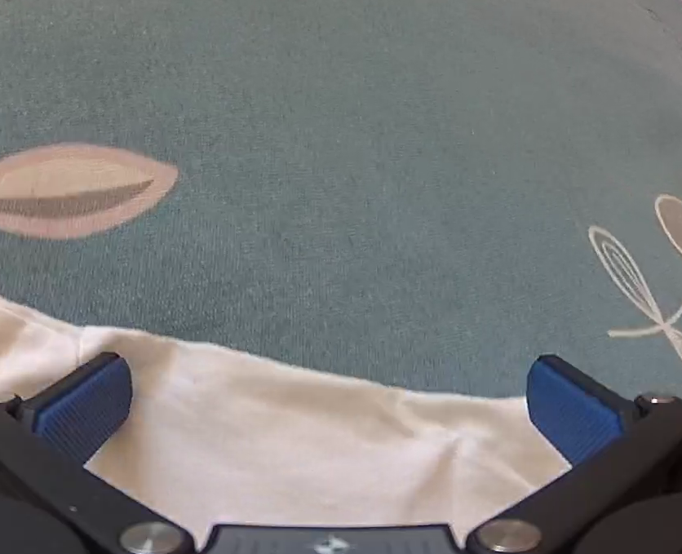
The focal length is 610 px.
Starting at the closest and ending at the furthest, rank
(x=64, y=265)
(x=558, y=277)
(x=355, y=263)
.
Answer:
(x=64, y=265), (x=355, y=263), (x=558, y=277)

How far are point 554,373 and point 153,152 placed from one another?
135 millimetres

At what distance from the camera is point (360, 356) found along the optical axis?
0.598ft

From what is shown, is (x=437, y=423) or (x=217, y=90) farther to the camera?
(x=217, y=90)

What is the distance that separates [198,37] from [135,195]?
82 mm

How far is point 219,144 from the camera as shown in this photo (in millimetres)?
198

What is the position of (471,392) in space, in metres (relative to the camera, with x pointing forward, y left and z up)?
(0.192, -0.042, -0.038)

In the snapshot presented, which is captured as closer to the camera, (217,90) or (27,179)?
(27,179)

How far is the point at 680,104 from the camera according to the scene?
405mm

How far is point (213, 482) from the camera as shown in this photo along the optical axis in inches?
5.54

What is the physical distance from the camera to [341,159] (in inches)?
8.63

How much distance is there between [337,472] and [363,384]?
27mm

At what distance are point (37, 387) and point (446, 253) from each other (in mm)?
146

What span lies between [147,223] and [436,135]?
0.437 feet

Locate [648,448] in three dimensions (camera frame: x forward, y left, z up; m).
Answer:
(0.080, -0.045, -0.026)

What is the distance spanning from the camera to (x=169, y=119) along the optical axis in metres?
0.19

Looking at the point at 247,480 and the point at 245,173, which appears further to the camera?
the point at 245,173

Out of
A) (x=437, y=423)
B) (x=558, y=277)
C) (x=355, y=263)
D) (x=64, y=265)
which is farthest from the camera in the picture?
(x=558, y=277)

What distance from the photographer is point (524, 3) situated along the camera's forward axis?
36.9 cm

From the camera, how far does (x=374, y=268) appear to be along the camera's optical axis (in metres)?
0.20

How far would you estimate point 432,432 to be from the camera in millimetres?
176

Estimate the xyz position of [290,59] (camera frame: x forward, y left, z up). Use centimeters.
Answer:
(23.5, 2.0, 8.8)

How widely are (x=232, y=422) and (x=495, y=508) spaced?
8.5 cm
